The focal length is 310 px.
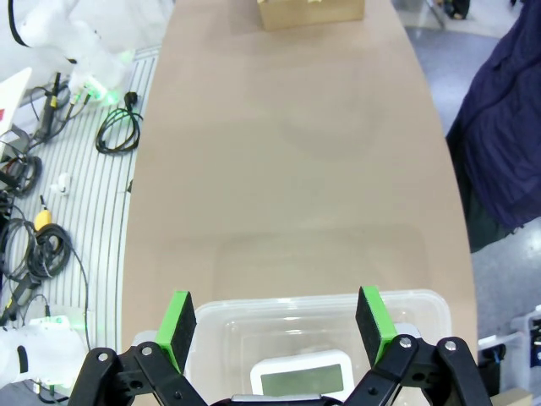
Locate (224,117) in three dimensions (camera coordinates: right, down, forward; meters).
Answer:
(-0.090, -0.176, 0.572)

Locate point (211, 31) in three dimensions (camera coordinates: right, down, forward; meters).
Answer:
(-0.147, -0.440, 0.666)

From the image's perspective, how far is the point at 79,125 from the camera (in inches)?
32.14

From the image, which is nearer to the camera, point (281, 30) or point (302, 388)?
point (302, 388)

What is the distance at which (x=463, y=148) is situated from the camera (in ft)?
2.00

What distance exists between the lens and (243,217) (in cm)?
50.3

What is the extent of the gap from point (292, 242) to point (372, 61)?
0.41 m

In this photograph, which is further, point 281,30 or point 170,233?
point 281,30

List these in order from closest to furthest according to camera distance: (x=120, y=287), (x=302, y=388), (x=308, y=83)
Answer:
(x=302, y=388), (x=308, y=83), (x=120, y=287)

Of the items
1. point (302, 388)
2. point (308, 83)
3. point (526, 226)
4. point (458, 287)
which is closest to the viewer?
point (302, 388)

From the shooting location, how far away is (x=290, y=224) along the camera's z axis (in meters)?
0.49

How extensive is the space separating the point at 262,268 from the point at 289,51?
0.46 metres

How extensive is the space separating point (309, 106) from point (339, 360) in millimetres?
435

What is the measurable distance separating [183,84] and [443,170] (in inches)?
21.83

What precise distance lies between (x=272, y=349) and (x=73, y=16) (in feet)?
7.35

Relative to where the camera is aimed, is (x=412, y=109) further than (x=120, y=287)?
No

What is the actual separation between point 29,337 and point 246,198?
0.54 meters

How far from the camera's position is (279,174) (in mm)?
519

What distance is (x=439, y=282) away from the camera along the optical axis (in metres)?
0.43

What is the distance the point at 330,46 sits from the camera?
1.965ft

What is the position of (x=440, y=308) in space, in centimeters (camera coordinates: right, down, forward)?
(20.6, 12.0, 32.2)

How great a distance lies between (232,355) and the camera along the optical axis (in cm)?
43.8

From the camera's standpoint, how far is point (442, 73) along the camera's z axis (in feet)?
5.28
